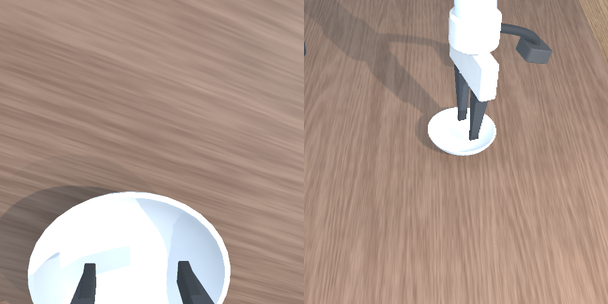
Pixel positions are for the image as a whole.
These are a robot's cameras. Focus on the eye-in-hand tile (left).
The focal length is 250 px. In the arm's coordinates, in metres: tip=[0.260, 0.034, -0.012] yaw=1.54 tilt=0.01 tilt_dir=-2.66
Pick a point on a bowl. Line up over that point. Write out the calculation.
Bowl: pixel (128, 251)
Spot straight below the gripper: (133, 244)
Offset right in the image: about -0.004 m
Offset up in the image: about -0.005 m
Image right, in the arm's axes = (cos(yaw), sin(yaw)) = (cos(1.54), sin(1.54)) = (0.031, 1.000)
Image up, in the arm's axes = (-sin(yaw), cos(yaw)) = (-1.000, 0.031)
Move = offset right * image right + offset up * image up = -0.004 * (0.031, 1.000) + (-0.005) * (-1.000, 0.031) = (0.005, -0.004) m
Target = tip + move = (0.260, 0.034) + (0.005, -0.004) = (0.265, 0.030) m
Length of the move = sqrt(0.005^2 + (-0.004)^2) = 0.006 m
Lined up already (within 0.02 m)? 0.006 < 0.02, so yes
